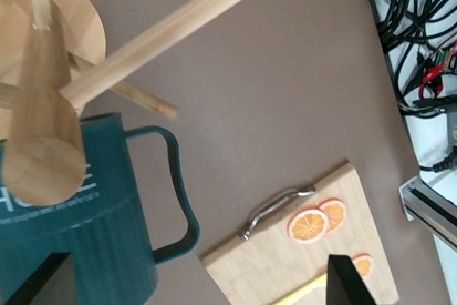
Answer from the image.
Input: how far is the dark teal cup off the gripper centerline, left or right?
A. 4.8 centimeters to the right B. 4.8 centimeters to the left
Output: B
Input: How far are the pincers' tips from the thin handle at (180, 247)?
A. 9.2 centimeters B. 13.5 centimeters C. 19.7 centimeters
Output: B
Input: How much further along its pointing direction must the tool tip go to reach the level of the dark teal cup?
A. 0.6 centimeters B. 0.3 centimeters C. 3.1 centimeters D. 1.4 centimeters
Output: C
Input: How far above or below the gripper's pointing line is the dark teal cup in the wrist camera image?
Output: 1.0 centimeters up
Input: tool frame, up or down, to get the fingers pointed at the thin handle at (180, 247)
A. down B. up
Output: A
